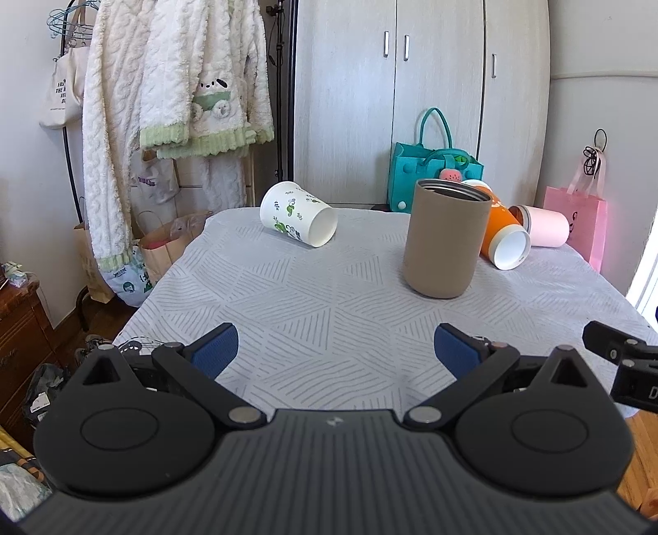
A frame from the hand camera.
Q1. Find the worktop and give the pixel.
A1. 329,296

